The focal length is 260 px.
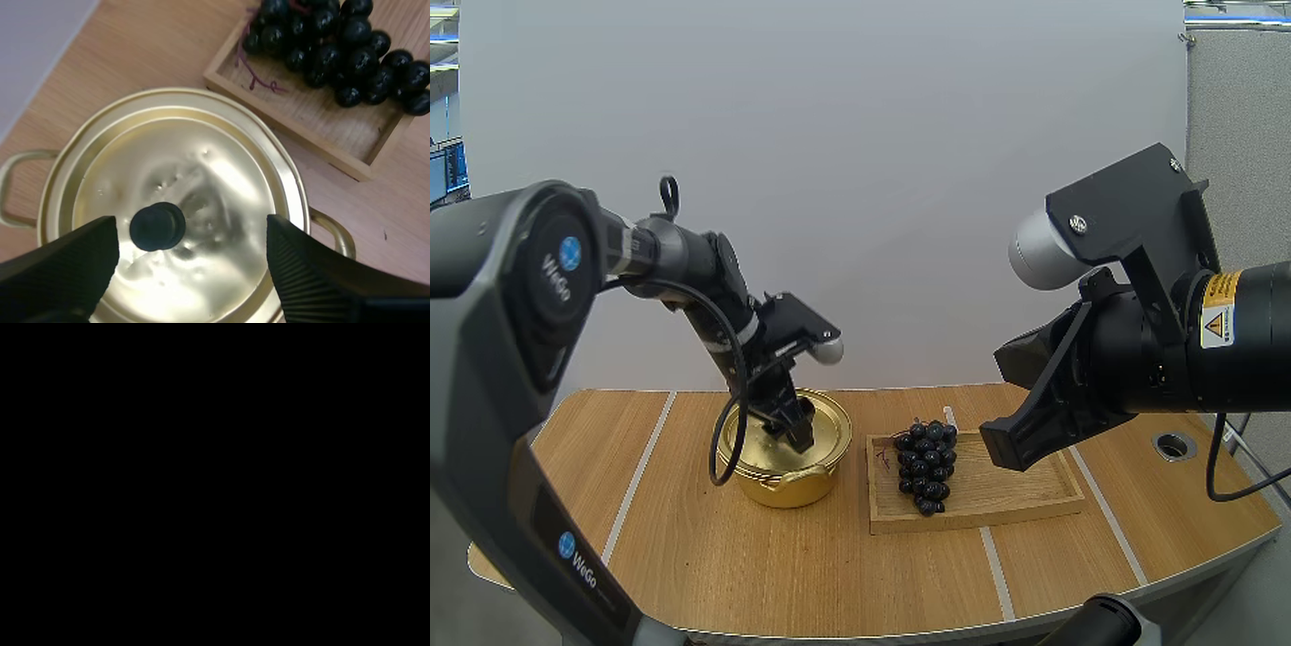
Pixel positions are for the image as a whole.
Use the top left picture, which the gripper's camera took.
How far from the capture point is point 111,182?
0.171 m

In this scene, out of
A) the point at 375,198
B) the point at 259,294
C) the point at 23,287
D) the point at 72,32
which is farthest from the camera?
the point at 72,32

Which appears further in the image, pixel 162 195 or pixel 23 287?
pixel 162 195

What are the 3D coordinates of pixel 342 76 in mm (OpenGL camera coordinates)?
(92, 62, -193)

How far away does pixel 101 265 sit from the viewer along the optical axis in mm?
103

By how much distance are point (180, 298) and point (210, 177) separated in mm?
77

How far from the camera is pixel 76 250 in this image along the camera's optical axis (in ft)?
0.287

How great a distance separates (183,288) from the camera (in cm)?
15.8

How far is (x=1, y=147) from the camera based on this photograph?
0.261m

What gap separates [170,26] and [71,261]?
23.7 centimetres

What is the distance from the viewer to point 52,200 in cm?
16.9

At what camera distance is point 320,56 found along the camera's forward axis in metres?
0.185

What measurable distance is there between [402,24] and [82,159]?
0.916 ft

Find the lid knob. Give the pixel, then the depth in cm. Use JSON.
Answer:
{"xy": [157, 226], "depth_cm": 13.6}

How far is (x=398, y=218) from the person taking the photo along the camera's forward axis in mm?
215

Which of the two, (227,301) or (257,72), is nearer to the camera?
(227,301)

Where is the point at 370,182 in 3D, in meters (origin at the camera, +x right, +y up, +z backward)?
(0.129, -0.019, -0.221)

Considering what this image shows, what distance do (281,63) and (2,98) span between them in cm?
28.0
